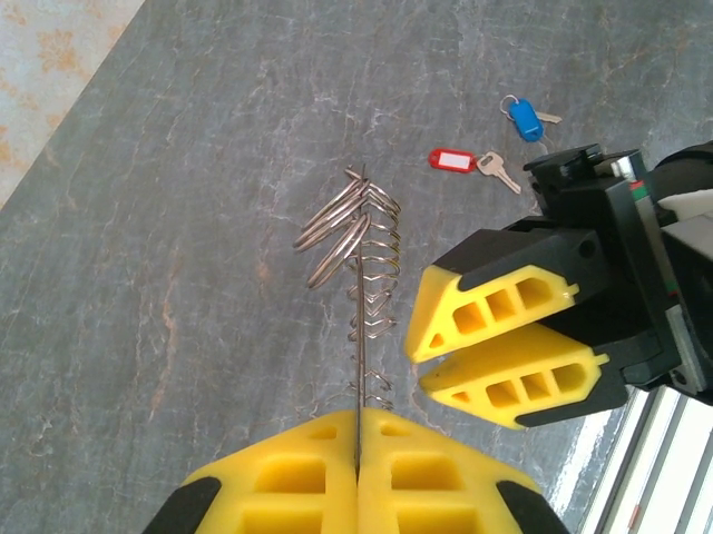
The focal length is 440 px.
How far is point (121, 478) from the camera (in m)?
0.427
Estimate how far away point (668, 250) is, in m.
0.118
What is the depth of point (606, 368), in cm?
15.1
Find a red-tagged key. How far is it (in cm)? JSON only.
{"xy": [451, 160], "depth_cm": 45.2}
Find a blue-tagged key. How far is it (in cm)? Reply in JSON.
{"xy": [526, 119], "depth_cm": 44.6}
